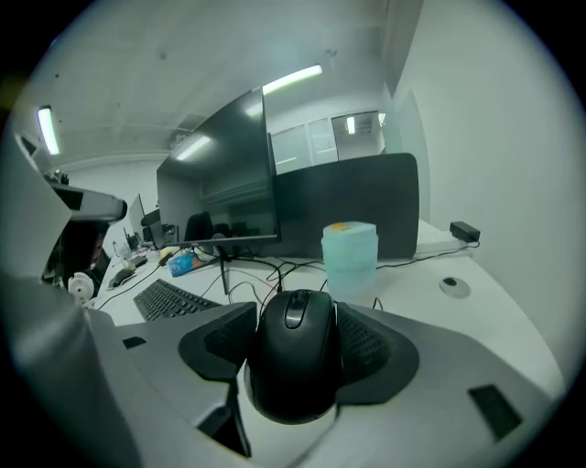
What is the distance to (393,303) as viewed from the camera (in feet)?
0.670

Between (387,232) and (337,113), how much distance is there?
128.34 inches

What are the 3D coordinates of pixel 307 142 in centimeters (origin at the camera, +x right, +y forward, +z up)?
(28.2, 268.0, 199.6)

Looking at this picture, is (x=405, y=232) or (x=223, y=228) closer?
(x=405, y=232)

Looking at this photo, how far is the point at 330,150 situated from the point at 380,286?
3.030 metres

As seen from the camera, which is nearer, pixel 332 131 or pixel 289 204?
pixel 289 204

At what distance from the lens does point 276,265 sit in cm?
44.1

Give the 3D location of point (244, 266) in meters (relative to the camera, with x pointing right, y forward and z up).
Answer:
(-0.180, 0.475, -0.118)

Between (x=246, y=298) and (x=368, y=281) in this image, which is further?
(x=246, y=298)

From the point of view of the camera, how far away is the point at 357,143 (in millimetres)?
2490

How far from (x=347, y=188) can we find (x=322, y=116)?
3.214 m

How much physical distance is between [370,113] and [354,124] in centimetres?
41.3

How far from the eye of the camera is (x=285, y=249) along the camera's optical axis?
0.435m

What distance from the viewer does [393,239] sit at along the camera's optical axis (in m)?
0.288

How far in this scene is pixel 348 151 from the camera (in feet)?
8.501

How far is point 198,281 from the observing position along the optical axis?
0.425 m

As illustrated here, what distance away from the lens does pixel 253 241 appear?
31.4 centimetres

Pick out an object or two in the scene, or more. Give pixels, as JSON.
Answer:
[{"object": "mouse", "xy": [295, 366]}]
